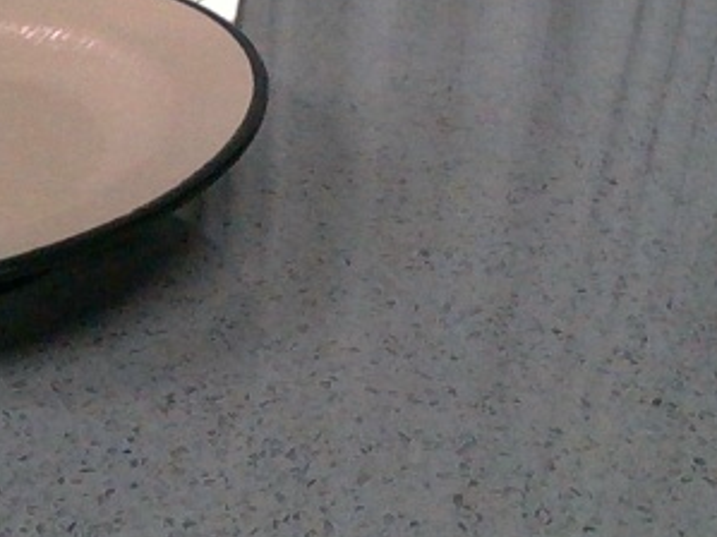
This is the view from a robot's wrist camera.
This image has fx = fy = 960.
the point at (x=260, y=111) depth:
10.8 inches
the point at (x=193, y=478) z distance from camera:
8.7 inches
depth offset the point at (x=672, y=334) relative to the point at (x=37, y=379):
1.7 inches
distance camera to the point at (x=485, y=430):
9.6 inches
the point at (x=260, y=111) / the point at (x=485, y=430) distance:
4.3 inches
the point at (x=672, y=334) distance from the point at (x=394, y=180):
4.4 inches
